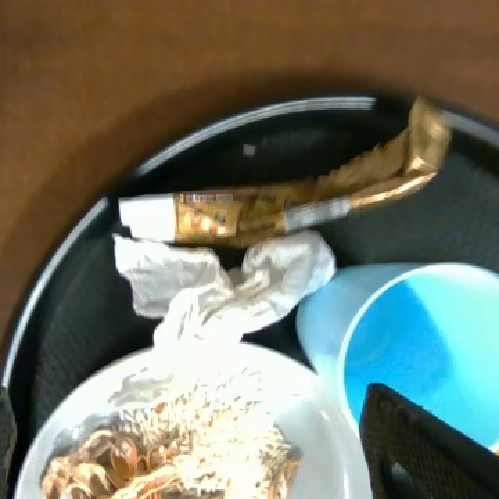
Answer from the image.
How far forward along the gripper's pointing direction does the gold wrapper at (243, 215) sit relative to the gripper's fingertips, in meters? Approximately 0.120m
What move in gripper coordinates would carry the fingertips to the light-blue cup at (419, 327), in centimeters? 11.4cm right, 5.9cm down and 11.2cm forward
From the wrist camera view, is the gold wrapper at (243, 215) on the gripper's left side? No
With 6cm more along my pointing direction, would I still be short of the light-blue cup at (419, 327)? Yes
